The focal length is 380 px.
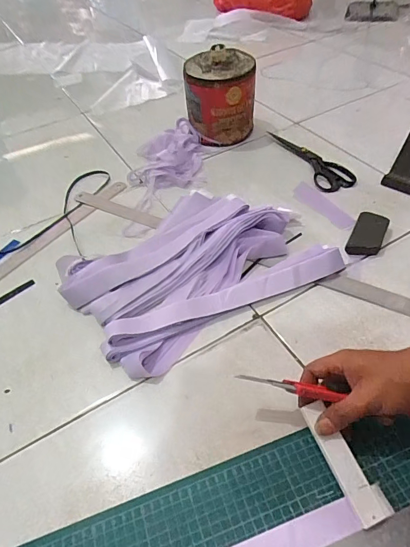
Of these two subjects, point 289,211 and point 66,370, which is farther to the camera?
point 289,211

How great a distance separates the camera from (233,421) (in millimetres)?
440

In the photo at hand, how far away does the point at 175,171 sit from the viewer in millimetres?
760

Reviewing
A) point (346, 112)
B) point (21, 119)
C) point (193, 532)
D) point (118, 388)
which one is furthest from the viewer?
point (21, 119)

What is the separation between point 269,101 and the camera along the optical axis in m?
0.948

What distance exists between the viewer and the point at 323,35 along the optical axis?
1.261 meters

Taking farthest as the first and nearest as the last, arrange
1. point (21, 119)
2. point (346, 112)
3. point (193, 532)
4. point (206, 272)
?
point (21, 119) → point (346, 112) → point (206, 272) → point (193, 532)

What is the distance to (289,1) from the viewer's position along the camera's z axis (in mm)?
1452

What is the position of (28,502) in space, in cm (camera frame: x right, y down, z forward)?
(-18.7, 24.1, 39.6)

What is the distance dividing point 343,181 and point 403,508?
21.40 inches

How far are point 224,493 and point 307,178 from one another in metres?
0.576

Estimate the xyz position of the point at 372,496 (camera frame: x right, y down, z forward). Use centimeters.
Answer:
(16.2, 21.6, 36.4)

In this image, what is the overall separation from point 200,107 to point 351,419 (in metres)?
0.646

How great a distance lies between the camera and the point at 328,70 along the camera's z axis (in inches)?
44.58

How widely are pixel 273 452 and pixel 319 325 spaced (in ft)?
0.602

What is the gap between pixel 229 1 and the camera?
1.455m

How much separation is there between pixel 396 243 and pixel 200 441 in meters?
0.430

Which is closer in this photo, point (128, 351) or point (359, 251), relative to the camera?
point (128, 351)

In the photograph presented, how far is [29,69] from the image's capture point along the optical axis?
1.197m

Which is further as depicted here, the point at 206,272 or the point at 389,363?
the point at 206,272

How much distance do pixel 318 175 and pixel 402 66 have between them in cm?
60.3

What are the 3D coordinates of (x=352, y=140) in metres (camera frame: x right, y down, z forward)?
(0.322, -0.292, 0.821)

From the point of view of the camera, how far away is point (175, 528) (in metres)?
0.369
